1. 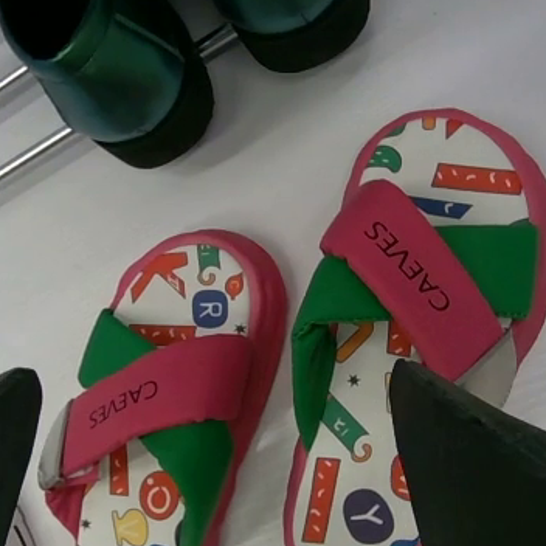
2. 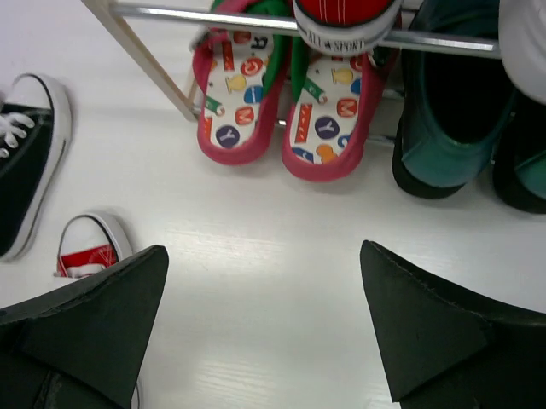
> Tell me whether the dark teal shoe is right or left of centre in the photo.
Right
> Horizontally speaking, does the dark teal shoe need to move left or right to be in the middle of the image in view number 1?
Right
